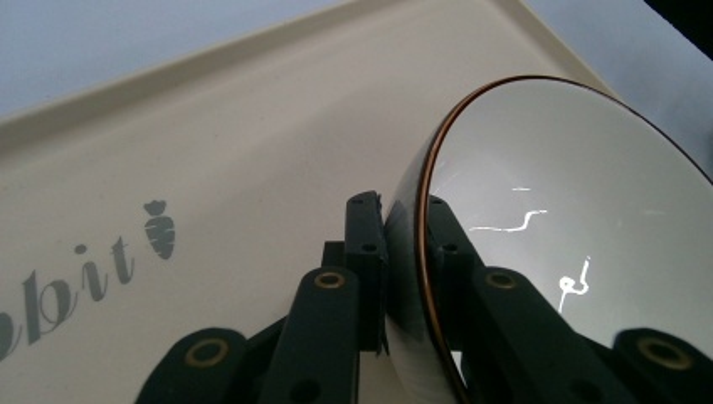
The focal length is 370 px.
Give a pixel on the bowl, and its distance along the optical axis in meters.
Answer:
(579, 236), 0.130 meters

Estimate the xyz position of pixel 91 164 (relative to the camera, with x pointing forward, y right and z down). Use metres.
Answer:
(0.116, -0.085, -0.012)

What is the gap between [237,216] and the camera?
0.127 metres

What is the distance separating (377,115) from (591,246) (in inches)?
3.96

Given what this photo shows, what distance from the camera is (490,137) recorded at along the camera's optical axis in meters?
0.114

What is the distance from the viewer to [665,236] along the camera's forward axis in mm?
108

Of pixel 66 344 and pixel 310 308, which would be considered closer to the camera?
pixel 310 308

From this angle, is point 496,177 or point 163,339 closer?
point 163,339

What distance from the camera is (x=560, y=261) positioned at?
136 mm

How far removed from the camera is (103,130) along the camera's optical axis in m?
0.121

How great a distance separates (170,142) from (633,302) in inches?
6.58

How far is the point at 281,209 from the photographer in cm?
13.3

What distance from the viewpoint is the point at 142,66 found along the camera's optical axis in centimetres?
13.9

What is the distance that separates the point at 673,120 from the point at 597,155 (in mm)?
228

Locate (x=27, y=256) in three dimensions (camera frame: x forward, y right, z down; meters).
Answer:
(0.101, -0.092, 0.015)

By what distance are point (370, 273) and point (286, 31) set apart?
0.128 m

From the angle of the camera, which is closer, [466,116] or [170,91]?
[466,116]

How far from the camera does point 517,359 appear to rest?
5.0 cm
